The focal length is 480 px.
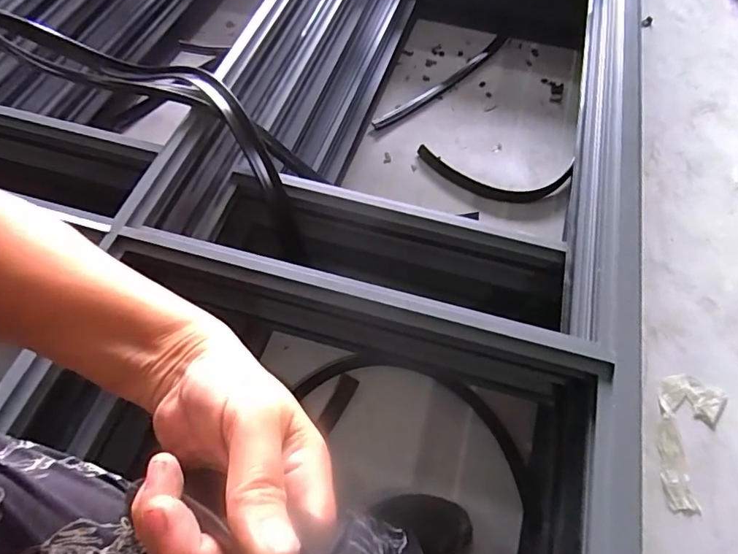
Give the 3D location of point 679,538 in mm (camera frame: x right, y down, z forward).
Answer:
(495, 417, 768)

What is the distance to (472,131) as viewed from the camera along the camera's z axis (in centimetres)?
122.8

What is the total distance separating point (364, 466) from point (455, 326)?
1.344 feet

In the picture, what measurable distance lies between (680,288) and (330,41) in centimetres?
89.8

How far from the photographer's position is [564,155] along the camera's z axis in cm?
116.8

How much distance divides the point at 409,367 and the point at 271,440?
2.245 feet

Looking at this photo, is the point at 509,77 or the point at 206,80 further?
the point at 509,77

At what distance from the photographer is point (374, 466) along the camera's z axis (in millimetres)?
818

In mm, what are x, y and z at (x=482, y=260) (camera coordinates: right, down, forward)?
(167, -25, 709)

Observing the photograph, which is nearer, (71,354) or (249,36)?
(71,354)

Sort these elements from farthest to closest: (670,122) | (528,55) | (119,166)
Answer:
(528,55) > (670,122) > (119,166)

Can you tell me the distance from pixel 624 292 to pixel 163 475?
1.734 feet

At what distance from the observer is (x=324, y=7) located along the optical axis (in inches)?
38.44

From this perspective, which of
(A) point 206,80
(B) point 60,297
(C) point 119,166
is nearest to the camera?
(B) point 60,297

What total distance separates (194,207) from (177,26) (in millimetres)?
959

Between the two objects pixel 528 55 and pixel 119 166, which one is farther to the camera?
pixel 528 55

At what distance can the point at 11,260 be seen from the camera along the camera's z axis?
0.854 ft

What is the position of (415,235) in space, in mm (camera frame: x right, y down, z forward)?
(68, -61, 703)

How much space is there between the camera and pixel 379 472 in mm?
813

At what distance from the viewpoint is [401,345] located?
568 mm

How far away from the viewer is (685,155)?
3.993 feet

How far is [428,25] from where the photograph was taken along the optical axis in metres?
1.45

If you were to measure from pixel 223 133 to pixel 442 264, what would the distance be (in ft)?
1.23
